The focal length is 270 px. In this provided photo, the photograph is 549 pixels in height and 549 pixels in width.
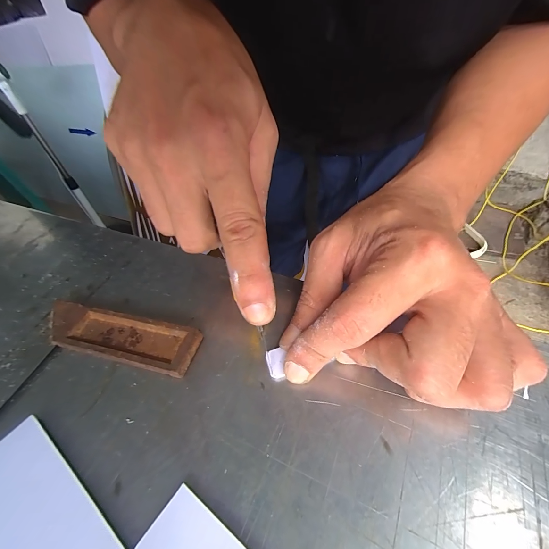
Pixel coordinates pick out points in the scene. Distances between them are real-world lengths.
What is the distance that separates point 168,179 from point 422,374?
13.4 cm

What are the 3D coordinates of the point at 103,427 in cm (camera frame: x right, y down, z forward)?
(-8.3, 7.4, 12.9)

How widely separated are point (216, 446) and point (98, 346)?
0.088 m

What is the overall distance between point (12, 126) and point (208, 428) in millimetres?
1438

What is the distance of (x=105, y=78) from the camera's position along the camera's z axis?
92.1cm

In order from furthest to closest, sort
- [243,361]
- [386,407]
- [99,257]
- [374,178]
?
1. [374,178]
2. [99,257]
3. [243,361]
4. [386,407]

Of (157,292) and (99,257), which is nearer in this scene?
(157,292)

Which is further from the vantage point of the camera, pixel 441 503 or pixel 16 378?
pixel 16 378

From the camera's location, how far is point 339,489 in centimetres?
10.6

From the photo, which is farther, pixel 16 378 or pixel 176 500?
pixel 16 378

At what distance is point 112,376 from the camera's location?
149mm

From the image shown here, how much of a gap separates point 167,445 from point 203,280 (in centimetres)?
10.1

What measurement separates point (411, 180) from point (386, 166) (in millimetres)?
301

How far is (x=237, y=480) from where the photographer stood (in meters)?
0.111

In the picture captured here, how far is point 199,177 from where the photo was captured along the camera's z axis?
0.128 m

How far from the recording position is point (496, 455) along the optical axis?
0.352ft

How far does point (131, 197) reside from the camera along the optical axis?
111.8cm

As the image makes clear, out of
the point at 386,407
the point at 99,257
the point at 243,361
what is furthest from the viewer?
the point at 99,257

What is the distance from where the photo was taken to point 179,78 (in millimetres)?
118

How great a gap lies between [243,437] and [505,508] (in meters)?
0.102

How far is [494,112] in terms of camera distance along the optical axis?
18.5cm

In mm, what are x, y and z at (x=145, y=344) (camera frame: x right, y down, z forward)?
(-74, 40, 153)

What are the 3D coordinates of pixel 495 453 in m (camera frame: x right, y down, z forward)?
(0.089, 0.072, 0.108)
